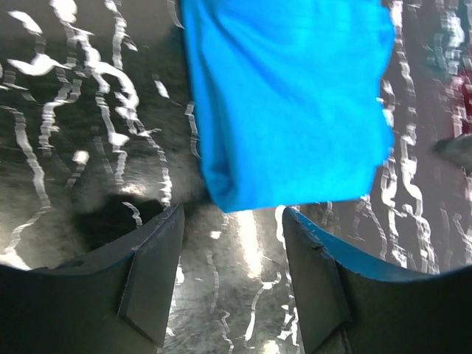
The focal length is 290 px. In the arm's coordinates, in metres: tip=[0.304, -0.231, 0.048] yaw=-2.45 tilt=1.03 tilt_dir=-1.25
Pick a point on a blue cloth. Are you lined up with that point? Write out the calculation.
Blue cloth: at (296, 132)
Going straight down, the gripper lands at: (203, 213)
Error right in the image ≈ 0.057 m
Error up in the image ≈ 0.054 m
Image right, in the arm's axes = (cos(yaw), sin(yaw)) = (cos(-2.45), sin(-2.45)) = (-0.770, -0.638)
Image up, in the arm's axes = (-sin(yaw), cos(yaw)) = (0.638, -0.770)
Move = error right × image right + error up × image up = 0.057 × (-0.770, -0.638) + 0.054 × (0.638, -0.770) = (-0.009, -0.078) m
New position = tip + move = (0.304, -0.231) + (-0.009, -0.078) = (0.295, -0.309) m
Distance to move = √((-0.009)² + (-0.078)²) = 0.079 m
Lined up (within 0.02 m)? 0.079 ≥ 0.02, so no
